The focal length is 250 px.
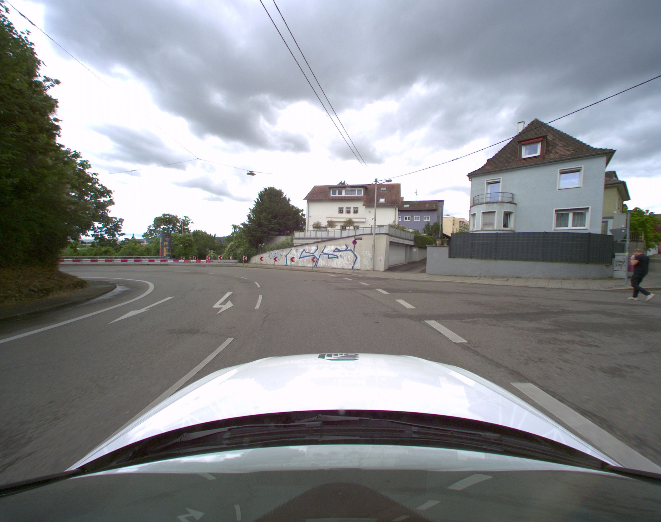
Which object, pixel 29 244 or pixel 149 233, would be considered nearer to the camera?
pixel 29 244

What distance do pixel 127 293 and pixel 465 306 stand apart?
15.9 m

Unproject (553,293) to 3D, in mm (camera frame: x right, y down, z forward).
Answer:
(8713, 1341, 9851)

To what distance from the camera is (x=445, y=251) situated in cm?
1786

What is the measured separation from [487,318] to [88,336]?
897 cm

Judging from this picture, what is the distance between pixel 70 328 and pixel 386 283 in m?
12.4

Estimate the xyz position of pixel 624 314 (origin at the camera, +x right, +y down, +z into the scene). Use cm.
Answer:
(731, 136, 624)

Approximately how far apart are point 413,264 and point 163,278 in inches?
959

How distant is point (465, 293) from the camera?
9.77 m

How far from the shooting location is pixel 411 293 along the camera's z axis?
10.0 metres

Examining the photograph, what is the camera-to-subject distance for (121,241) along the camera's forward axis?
45.8 metres

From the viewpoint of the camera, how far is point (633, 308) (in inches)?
275

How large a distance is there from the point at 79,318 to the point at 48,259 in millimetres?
12300

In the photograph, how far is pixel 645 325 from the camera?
17.4 ft

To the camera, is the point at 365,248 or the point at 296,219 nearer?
the point at 365,248

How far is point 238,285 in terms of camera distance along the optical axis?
1520cm

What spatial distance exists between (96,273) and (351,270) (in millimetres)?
28843

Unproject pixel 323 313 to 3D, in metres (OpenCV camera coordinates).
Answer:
(-0.32, 1.50, 6.98)

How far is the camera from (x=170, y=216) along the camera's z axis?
50832 millimetres

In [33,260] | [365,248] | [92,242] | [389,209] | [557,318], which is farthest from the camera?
[92,242]

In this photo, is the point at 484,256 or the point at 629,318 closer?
the point at 629,318

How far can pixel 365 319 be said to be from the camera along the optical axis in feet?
20.0

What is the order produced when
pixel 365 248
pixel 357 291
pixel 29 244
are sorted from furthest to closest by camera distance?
pixel 365 248 → pixel 29 244 → pixel 357 291
